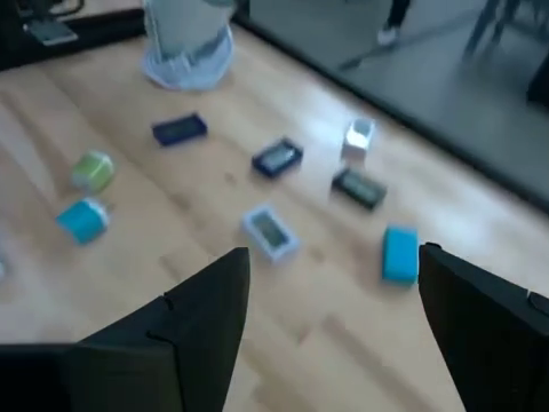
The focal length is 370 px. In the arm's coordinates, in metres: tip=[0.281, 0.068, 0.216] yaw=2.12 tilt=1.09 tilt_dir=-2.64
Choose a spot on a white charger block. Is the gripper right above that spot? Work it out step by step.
White charger block: pixel (360, 131)
Where the gripper would land: below the picture
Offset right in the picture: about 0.086 m
Offset up in the picture: about 0.373 m
Picture right, in the arm's axes = (cos(yaw), sin(yaw)) = (cos(2.12), sin(2.12)) = (-0.522, 0.853)
Picture up, in the arm's axes = (-sin(yaw), cos(yaw)) = (-0.853, -0.522)
Move = offset right * picture right + offset up * picture up = 0.086 * (-0.522, 0.853) + 0.373 * (-0.853, -0.522) = (-0.363, -0.121) m
Goal = tip + move = (0.281, 0.068) + (-0.363, -0.121) = (-0.082, -0.053) m
Distance to move = sqrt((-0.363)^2 + (-0.121)^2) = 0.383 m
Lined up (within 0.02 m)? 0.383 >= 0.02, so no
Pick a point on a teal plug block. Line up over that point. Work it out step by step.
Teal plug block: pixel (402, 236)
Where the gripper would land: below the picture
Offset right in the picture: about 0.115 m
Offset up in the picture: about 0.189 m
Picture right, in the arm's axes = (cos(yaw), sin(yaw)) = (cos(2.12), sin(2.12)) = (-0.522, 0.853)
Picture up, in the arm's axes = (-sin(yaw), cos(yaw)) = (-0.853, -0.522)
Move = offset right * picture right + offset up * picture up = 0.115 * (-0.522, 0.853) + 0.189 * (-0.853, -0.522) = (-0.221, -0.001) m
Goal = tip + move = (0.281, 0.068) + (-0.221, -0.001) = (0.060, 0.067) m
Distance to move = sqrt((-0.221)^2 + (-0.001)^2) = 0.221 m
Lined up before the move (within 0.02 m)? 0.221 >= 0.02, so no
